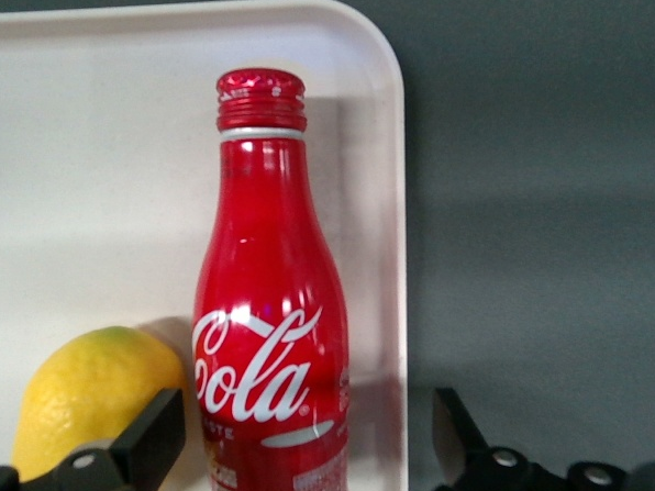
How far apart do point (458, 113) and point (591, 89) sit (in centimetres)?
5.2

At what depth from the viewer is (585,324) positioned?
171 millimetres

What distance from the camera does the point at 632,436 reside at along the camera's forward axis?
175 millimetres

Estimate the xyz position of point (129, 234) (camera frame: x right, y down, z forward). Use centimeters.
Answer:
(-8.3, -0.5, 17.6)

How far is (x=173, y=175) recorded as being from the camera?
0.173m

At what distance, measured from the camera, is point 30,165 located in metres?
0.175

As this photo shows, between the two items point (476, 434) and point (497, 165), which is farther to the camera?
point (497, 165)

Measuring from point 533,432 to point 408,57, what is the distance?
16.3cm

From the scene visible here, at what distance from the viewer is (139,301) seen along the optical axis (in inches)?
7.04

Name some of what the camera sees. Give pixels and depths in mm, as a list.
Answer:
- grey counter (545, 205): 167 mm
- coke bottle (269, 349): 122 mm
- lemon (89, 404): 133 mm

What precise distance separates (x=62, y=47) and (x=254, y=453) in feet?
0.558

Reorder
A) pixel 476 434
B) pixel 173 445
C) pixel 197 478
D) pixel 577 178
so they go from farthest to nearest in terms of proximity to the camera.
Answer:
1. pixel 197 478
2. pixel 577 178
3. pixel 173 445
4. pixel 476 434

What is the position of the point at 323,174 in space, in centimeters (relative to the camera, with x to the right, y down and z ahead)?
(-0.2, -2.9, 17.0)

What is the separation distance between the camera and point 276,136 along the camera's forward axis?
0.129 meters

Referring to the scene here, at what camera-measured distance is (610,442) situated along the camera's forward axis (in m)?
0.176

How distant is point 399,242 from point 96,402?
0.118 meters

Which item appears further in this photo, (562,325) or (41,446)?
(562,325)

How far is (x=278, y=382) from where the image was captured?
0.123m
